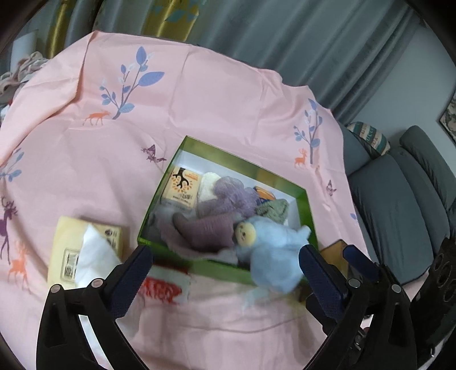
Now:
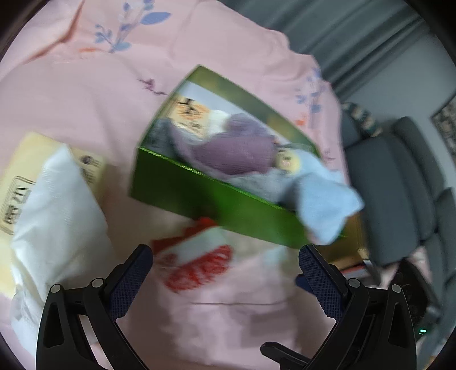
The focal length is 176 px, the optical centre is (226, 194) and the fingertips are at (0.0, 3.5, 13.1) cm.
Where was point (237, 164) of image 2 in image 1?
[208, 241]
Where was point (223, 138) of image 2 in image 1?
[198, 219]
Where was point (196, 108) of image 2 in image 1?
[187, 178]
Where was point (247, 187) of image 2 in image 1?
[215, 260]
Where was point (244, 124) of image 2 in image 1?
[227, 191]
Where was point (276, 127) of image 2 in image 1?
[265, 181]
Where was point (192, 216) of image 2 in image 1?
[182, 269]
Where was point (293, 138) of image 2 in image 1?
[282, 188]
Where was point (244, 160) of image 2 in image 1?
[212, 238]
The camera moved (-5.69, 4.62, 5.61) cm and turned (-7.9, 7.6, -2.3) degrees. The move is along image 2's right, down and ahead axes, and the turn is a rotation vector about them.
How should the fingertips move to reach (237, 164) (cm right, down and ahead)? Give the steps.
Match in image 1: (208, 241)
Lens distortion: small
With the camera's turn undone = (208, 241) rotated by (7.9, -7.6, 2.3) degrees = (183, 215)
Disparity in x = 183 - 237 = -54 px
Pixels from centre = 183 - 226 = -43 px
Depth = (focal length × move right - pixels from centre × move ahead) / disparity = (176 × (-5.69) - (-43) × 5.61) / (-54) = (-1001.44 - (-241.23)) / (-54) = -760.21 / (-54) = 14.1 cm
Right of the camera = (x - centre x) × depth / focal length = (237 - 226) × 14.1 / 176 = 0.9 cm
Down from the camera = (y - centre y) × depth / focal length = (164 - 194) × 14.1 / 176 = -2.4 cm
From the fingertips = (right, down, depth) - fingertips = (0.9, -2.4, 14.1) - (0.0, 3.5, 13.1) = (0.9, -5.9, 1.0) cm
Between the fingers? no
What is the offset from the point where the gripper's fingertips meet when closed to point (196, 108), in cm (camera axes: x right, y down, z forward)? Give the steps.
Match in image 1: (187, 178)
Lens distortion: too large to triangulate
Estimated depth ≈ 21.7 cm
Right of the camera ≈ -4.1 cm
Down from the camera ≈ -11.8 cm
From the fingertips = (right, down, depth) - fingertips = (-4.1, -11.8, 21.7) - (0.0, 3.5, 13.1) = (-4.1, -15.3, 8.6) cm
Between the fingers? no
